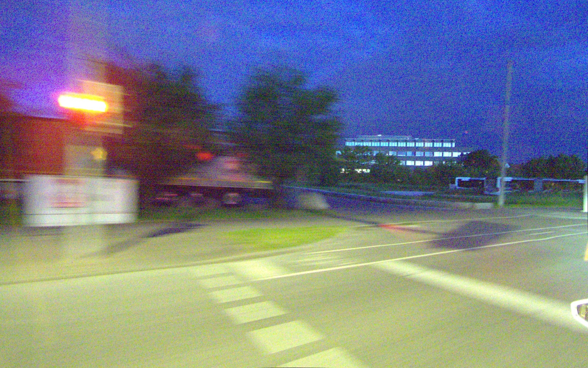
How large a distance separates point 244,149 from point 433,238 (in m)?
9.22

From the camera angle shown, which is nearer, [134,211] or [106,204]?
[106,204]

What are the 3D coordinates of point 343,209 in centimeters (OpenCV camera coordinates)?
(275, 130, 1774)

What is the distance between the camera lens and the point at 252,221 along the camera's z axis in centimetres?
1202

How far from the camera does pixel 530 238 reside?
32.1ft

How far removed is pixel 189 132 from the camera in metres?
10.4

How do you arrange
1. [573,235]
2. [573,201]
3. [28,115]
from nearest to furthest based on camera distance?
[573,235]
[28,115]
[573,201]

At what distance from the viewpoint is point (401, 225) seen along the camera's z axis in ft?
41.9

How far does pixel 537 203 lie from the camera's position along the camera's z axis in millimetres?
24804

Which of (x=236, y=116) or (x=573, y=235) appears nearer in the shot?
(x=573, y=235)

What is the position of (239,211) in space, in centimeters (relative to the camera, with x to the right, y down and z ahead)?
(-282, 119, 1494)

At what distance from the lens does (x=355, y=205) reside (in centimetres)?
2058

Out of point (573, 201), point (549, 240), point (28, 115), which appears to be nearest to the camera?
point (549, 240)

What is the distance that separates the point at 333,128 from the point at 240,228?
232 inches

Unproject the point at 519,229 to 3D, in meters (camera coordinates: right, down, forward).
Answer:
(8.66, 1.62, 11.68)

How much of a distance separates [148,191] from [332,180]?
53837mm

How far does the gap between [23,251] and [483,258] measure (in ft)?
34.5

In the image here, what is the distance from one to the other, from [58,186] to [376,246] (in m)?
9.43

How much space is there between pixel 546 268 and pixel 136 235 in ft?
32.8

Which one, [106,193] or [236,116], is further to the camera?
[236,116]

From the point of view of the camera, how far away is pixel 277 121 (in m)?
13.6

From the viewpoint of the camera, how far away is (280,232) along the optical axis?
936cm

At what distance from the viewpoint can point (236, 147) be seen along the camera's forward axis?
586 inches
